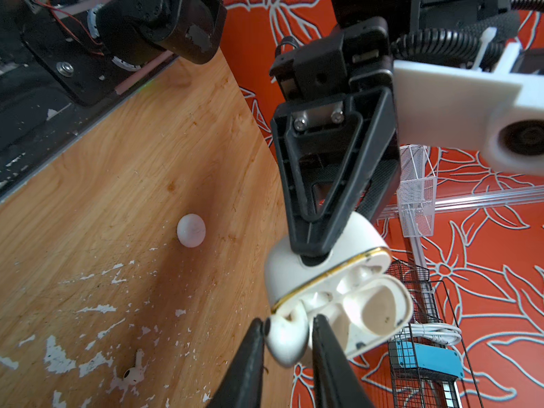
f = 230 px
Suppose the image were accidentally flipped left-to-right. On which side of centre would the loose earbud seen at x=132, y=375 then be, right or left? -> right
Looking at a transparency of this image from the side where it reads correctly, is the white disc to the left or right? -> left
If this photo were rotated 90 degrees counterclockwise, would the white disc end up nearer the bottom or top? -> bottom
Viewed in portrait after a clockwise quarter-turn, does the loose earbud seen at x=132, y=375 lie toward the top or bottom? -> top
In a top-to-bottom list of what's in the photo, would the loose earbud seen at x=132, y=375 be placed after the white disc? -> yes
